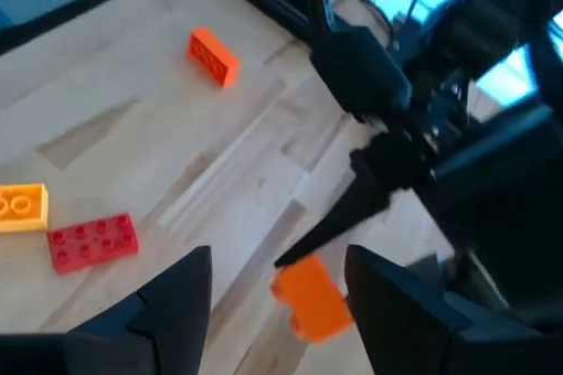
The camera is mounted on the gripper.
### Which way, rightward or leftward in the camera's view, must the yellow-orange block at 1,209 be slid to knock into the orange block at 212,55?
rightward

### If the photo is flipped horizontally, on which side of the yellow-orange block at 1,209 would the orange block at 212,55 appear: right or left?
left

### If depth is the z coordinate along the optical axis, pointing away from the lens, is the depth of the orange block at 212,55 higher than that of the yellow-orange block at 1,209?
yes

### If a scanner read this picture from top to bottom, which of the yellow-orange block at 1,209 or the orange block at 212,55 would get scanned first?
the orange block

